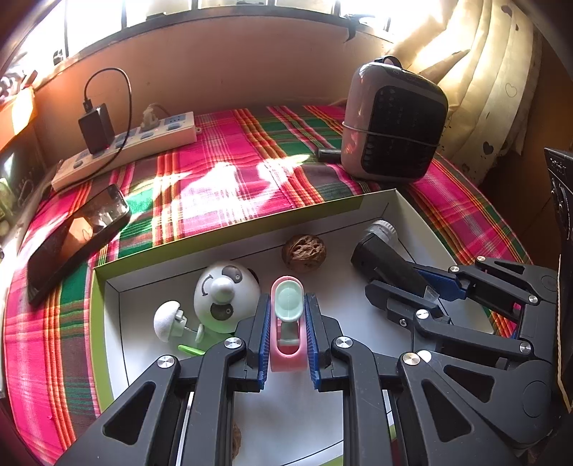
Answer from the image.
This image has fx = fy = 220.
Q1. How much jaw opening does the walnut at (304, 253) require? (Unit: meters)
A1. ~0.029 m

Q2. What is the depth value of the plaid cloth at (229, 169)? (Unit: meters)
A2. ~0.223 m

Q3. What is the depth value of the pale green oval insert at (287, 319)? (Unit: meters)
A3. ~0.100 m

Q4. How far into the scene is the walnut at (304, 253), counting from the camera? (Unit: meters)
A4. ~0.136 m

